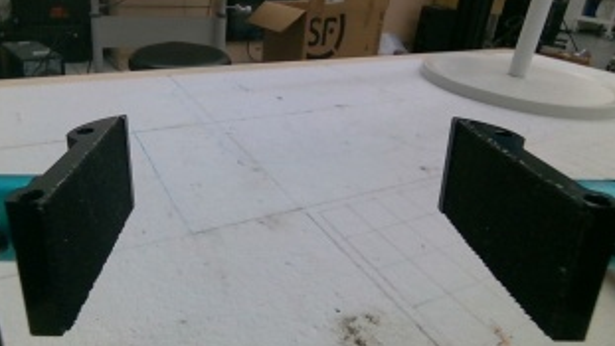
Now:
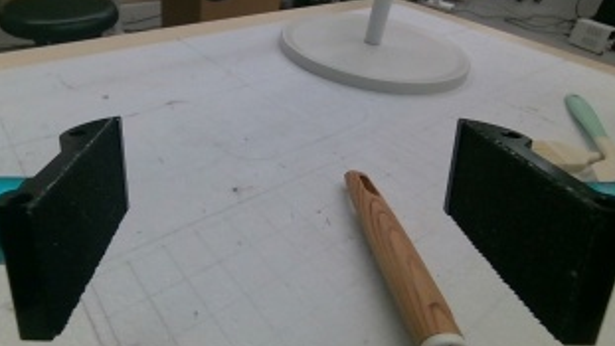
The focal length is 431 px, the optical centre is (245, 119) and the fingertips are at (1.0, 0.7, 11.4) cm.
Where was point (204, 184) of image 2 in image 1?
[393, 162]
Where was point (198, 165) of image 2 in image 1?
[382, 149]
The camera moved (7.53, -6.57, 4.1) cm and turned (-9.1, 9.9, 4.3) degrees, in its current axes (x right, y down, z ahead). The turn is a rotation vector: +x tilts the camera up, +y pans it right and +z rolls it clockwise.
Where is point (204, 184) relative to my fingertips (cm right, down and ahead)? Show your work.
Match in image 1: (393, 162)
Lens distortion: small
Without the rotation = (393, 162) rotated by (9.1, -9.9, -4.3) degrees = (314, 85)
Parallax in x = 314 - 204 = 110 px
Pixels from centre = 314 - 245 = 69 px
Depth = (focal length * move right - pixels from centre * move ahead) / parallax = (431 * 7.53 - 69 * 4.1) / 110 = (3245.43 - 282.9) / 110 = 2962.53 / 110 = 26.9 cm
Right of the camera = (x - centre x) * depth / focal length = (204 - 245) * 26.9 / 431 = -2.6 cm
Down from the camera = (y - centre y) * depth / focal length = (184 - 119) * 26.9 / 431 = 4.1 cm
Offset = (right, down, depth) - fingertips = (-2.6, 4.1, 26.9) - (1.0, 0.7, 11.4) = (-3.6, 3.4, 15.5) cm
Between the fingers? no
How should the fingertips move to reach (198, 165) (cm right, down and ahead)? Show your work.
Match in image 1: (382, 149)
Lens distortion: small
Without the rotation = (382, 149) rotated by (9.1, -9.9, -4.3) degrees = (303, 73)
Parallax in x = 303 - 198 = 105 px
Pixels from centre = 303 - 245 = 58 px
Depth = (focal length * move right - pixels from centre * move ahead) / parallax = (431 * 7.53 - 58 * 4.1) / 105 = (3245.43 - 237.8) / 105 = 3007.63 / 105 = 28.6 cm
Right of the camera = (x - centre x) * depth / focal length = (198 - 245) * 28.6 / 431 = -3.1 cm
Down from the camera = (y - centre y) * depth / focal length = (165 - 119) * 28.6 / 431 = 3.1 cm
Offset = (right, down, depth) - fingertips = (-3.1, 3.1, 28.6) - (1.0, 0.7, 11.4) = (-4.1, 2.4, 17.2) cm
Between the fingers? no
